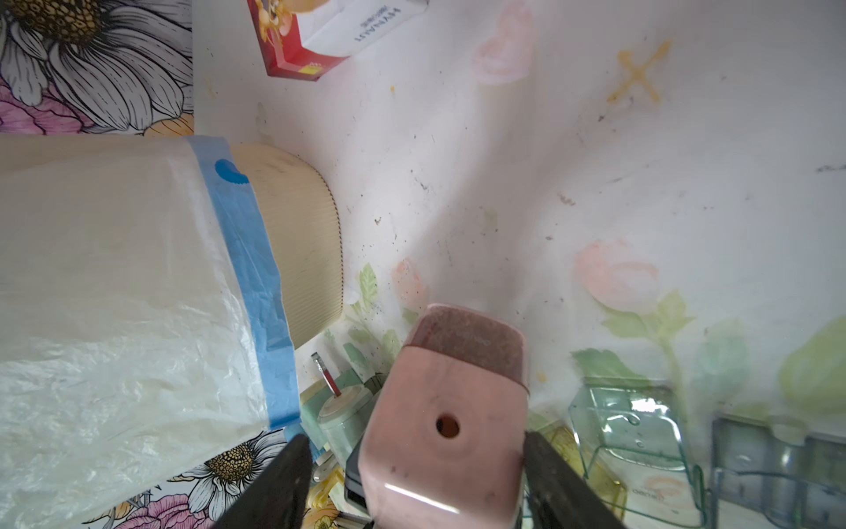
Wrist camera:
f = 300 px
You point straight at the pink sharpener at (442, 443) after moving 0.8 cm right and 0.5 cm up.
